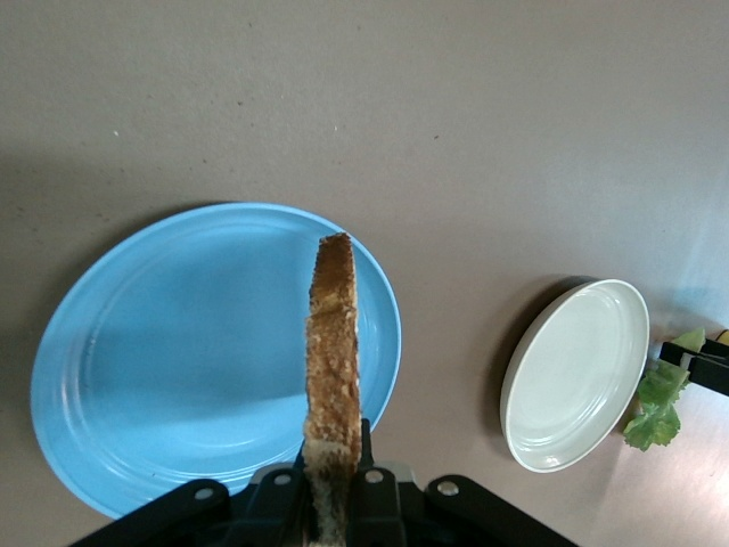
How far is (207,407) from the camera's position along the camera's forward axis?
260 mm

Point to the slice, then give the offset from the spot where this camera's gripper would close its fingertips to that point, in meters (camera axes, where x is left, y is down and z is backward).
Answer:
(333,343), offset (-0.001, -0.045, 0.047)

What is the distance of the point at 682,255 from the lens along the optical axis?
49.1 centimetres

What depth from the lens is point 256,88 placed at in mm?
235

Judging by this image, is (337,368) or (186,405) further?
(186,405)

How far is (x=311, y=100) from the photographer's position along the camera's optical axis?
25.0 centimetres

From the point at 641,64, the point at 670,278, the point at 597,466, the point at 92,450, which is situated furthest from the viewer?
the point at 597,466

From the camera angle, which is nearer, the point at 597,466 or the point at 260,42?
the point at 260,42

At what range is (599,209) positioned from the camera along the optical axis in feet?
1.310

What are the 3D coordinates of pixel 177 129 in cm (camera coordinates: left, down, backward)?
(9.7, -7.6, -22.2)

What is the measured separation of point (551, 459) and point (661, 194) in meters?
0.288

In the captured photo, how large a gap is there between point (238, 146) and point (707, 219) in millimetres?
523

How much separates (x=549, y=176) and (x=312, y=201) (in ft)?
0.673

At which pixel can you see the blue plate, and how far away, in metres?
(172, 365), 0.244 metres

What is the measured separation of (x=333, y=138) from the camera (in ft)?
0.861

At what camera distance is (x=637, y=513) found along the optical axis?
2.075 feet

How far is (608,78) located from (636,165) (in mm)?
93

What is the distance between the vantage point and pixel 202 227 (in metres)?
0.225

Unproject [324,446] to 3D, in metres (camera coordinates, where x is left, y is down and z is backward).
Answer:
(0.011, 0.043, -0.113)
